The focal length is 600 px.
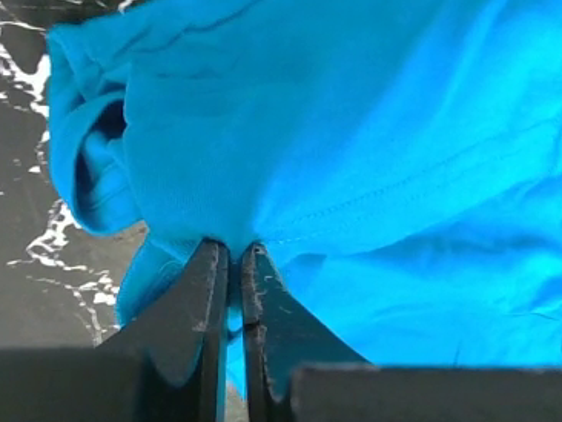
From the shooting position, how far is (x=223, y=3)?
0.806 feet

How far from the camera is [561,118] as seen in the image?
25.9 cm

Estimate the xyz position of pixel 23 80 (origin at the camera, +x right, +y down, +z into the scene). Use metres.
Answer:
(-0.120, -0.061, 0.270)

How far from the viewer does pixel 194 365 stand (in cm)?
7.4

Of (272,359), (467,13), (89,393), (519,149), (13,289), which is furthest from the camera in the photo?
(13,289)

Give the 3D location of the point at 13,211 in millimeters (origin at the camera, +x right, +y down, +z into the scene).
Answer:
(-134, 0, 291)

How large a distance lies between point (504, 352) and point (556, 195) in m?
0.08

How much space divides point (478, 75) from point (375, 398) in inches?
8.31

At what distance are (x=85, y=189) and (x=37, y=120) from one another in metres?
0.07

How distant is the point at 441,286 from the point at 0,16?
231 millimetres

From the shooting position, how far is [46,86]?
10.67 inches

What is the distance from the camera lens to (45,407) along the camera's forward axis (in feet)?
0.10

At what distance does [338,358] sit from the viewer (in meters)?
0.08

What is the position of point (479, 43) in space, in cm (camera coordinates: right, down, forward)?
(7.3, -6.2, 22.2)

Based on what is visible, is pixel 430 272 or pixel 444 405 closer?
pixel 444 405

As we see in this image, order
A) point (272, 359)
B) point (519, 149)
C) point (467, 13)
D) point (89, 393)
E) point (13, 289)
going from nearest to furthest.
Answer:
1. point (89, 393)
2. point (272, 359)
3. point (467, 13)
4. point (519, 149)
5. point (13, 289)

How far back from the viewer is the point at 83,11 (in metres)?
0.26

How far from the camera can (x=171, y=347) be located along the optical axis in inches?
3.19

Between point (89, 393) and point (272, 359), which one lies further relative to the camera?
point (272, 359)

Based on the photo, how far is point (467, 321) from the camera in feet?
0.94

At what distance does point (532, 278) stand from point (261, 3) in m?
0.18

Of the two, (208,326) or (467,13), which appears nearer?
(208,326)

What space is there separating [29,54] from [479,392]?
0.28 m
